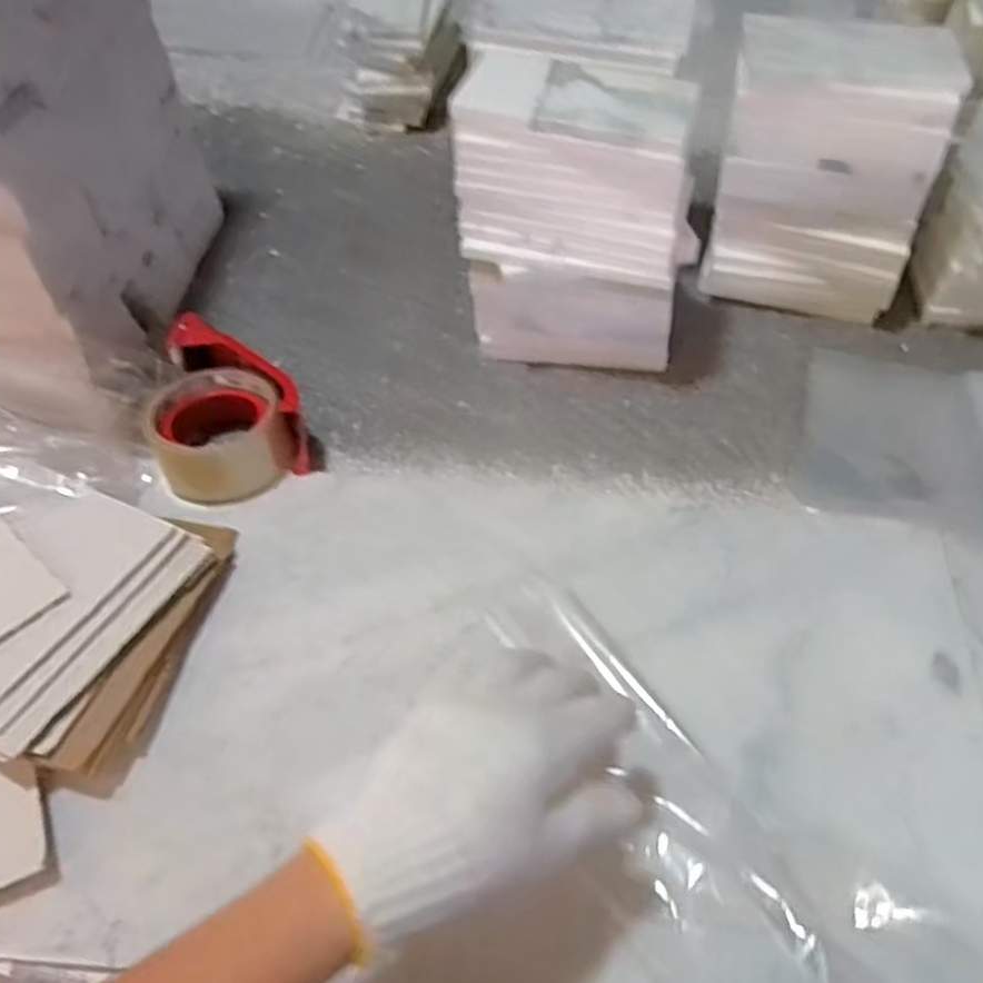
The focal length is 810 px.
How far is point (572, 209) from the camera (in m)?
0.56
